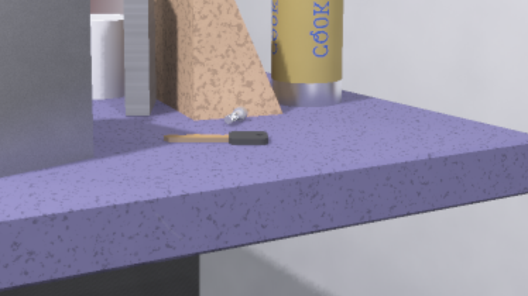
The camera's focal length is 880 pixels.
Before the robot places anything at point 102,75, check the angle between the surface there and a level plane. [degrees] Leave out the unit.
88
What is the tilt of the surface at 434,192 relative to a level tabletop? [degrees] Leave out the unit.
90
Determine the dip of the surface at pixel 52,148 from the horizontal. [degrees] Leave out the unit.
90
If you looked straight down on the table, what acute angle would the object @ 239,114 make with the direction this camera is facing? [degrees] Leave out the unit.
18
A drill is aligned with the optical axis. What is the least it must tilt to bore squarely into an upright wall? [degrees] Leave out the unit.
13
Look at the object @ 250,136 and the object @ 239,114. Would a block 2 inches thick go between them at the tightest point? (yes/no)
No.
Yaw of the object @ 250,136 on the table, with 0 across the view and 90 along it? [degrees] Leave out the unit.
2
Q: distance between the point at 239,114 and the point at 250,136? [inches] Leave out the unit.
2
